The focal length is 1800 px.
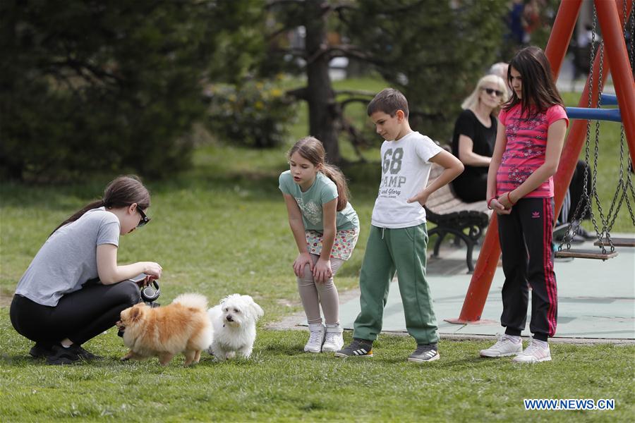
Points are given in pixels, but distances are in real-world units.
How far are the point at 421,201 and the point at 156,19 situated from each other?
1716cm

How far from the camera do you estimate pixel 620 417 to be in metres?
7.81

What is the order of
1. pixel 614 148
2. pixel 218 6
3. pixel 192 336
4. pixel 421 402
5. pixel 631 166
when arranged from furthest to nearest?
pixel 614 148
pixel 218 6
pixel 631 166
pixel 192 336
pixel 421 402

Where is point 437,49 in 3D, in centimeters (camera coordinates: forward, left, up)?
(2689, -178, 242)

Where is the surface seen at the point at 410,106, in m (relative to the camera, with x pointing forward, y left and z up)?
(27.44, -1.42, 1.59)

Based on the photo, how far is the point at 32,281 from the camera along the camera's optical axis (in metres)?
10.5

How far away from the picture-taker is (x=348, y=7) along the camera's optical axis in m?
28.2

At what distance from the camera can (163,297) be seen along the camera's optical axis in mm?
15078

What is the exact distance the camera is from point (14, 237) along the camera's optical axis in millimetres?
20984

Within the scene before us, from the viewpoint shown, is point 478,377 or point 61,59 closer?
point 478,377

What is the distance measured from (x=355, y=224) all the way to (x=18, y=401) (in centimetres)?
346

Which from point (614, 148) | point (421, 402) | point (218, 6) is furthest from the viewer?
point (614, 148)

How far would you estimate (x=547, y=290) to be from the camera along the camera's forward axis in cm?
1005

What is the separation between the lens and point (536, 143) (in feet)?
32.9

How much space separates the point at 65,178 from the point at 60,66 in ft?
7.52

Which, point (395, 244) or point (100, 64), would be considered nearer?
point (395, 244)

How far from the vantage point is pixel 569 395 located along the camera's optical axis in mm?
8484

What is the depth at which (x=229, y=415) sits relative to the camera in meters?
8.15

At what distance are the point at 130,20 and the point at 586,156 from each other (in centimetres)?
1647

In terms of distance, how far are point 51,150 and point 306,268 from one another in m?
16.3

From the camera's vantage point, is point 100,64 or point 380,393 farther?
point 100,64

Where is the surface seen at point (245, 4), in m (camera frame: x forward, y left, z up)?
(26.95, 1.08, 3.10)

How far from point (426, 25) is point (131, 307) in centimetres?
1712
